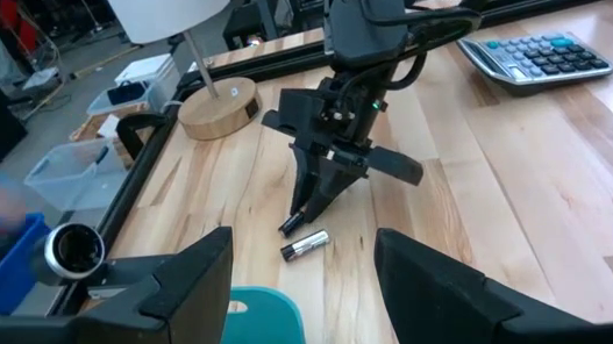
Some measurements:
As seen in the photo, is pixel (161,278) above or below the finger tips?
Below
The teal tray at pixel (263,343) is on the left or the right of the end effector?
Left
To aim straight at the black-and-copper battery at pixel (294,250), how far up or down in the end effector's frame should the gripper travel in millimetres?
140 mm down
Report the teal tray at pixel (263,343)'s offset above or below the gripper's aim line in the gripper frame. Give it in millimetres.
167 mm down
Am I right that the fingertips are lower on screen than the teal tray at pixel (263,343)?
No
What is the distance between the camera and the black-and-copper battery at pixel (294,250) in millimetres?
375 mm
